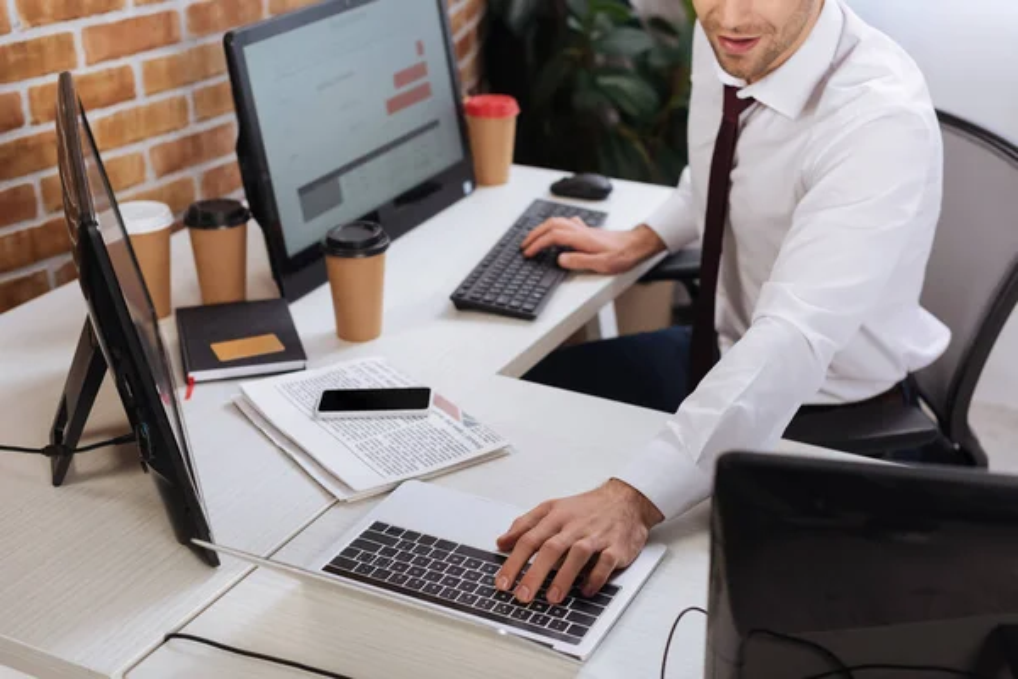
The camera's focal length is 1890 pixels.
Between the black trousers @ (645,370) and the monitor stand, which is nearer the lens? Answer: The monitor stand, it seems.
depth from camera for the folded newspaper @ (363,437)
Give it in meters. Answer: 1.81 m, roughly.
